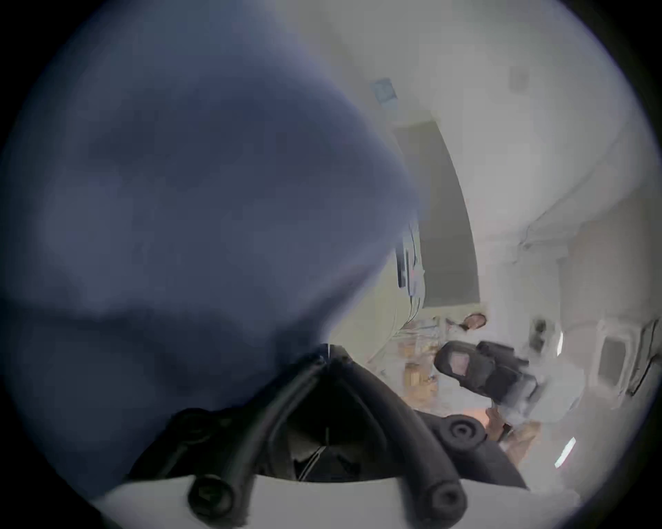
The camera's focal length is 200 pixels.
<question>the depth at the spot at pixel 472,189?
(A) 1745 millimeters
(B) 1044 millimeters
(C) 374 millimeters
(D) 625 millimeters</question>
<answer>(A) 1745 millimeters</answer>
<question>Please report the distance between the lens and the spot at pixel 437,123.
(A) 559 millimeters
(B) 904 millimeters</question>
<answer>(B) 904 millimeters</answer>
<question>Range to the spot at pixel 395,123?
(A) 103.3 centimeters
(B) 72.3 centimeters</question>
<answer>(A) 103.3 centimeters</answer>
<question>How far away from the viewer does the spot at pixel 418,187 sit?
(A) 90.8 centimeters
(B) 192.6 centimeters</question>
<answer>(A) 90.8 centimeters</answer>
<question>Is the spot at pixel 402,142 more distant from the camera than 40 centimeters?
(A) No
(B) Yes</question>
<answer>(B) Yes</answer>
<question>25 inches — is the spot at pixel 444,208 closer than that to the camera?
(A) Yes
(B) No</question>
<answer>(B) No</answer>
